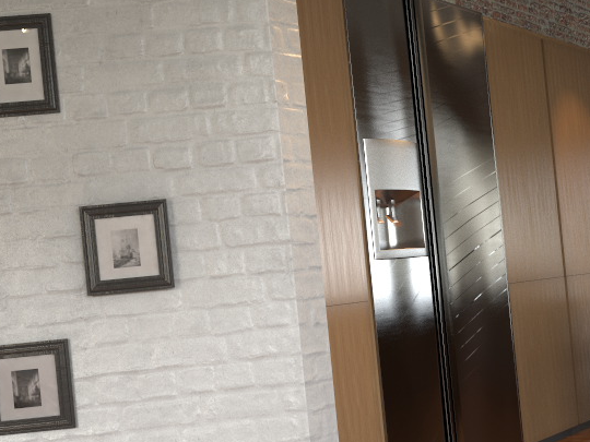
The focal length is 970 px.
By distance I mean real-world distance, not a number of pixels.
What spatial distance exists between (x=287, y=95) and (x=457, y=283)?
2.49 metres

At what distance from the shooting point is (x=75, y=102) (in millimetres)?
3825

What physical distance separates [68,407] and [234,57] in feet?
4.88

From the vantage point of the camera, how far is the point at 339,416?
4.99m

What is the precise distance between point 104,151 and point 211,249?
554 millimetres

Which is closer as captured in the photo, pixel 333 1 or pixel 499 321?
pixel 333 1

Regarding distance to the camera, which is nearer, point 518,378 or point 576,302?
point 518,378

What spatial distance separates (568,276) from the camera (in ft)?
23.5

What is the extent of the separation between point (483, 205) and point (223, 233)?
2.94 meters

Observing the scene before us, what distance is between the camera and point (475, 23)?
21.3 feet

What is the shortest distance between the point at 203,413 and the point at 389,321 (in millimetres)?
1874

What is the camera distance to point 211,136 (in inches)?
150

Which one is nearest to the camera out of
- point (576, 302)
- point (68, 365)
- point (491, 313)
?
point (68, 365)

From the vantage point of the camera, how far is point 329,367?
3867mm

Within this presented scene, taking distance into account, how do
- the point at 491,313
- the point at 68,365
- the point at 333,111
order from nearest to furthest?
the point at 68,365
the point at 333,111
the point at 491,313

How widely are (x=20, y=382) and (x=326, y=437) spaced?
1.19 meters

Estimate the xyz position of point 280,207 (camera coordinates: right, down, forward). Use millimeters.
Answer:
(-55, -50, 3792)

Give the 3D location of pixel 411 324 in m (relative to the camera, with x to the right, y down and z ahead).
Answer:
(0.67, 0.60, 5.54)

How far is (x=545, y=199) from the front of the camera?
7.01m

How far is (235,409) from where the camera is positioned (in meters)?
3.74

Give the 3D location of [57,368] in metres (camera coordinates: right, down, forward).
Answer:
(-0.90, 0.56, 3.74)

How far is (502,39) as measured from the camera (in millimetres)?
6766

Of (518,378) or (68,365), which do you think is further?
(518,378)
